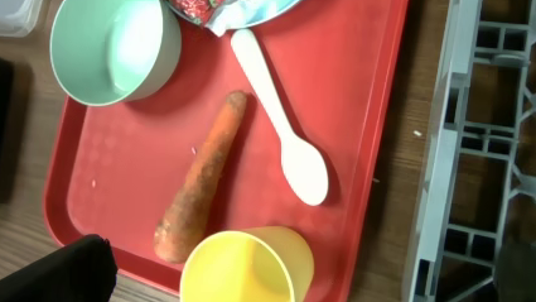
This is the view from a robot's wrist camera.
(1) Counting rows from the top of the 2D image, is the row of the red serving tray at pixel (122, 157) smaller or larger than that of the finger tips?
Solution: Smaller.
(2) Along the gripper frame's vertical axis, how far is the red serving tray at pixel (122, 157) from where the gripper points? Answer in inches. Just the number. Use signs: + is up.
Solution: -5.1
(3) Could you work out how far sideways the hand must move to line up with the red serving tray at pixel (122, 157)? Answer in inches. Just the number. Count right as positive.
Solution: -6.7
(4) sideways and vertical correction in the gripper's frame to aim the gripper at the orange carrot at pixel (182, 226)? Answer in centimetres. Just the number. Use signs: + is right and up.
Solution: [-9.4, -14.5]
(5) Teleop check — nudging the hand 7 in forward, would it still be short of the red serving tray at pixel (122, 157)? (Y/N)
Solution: Y.
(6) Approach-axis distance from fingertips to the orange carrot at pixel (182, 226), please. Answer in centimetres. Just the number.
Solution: 17.6
